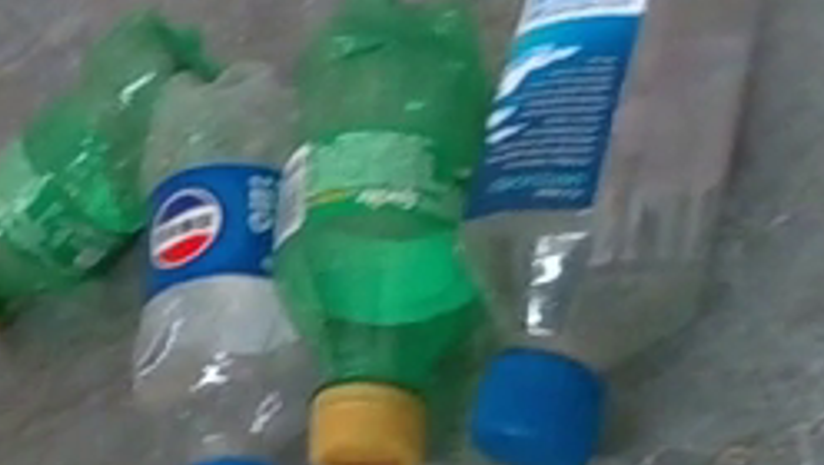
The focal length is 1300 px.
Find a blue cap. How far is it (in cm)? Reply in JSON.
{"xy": [539, 400], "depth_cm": 30.9}
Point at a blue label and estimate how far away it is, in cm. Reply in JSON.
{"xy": [214, 210], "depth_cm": 40.7}
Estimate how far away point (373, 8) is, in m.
0.41
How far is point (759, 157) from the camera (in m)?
0.35
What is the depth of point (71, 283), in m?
0.52
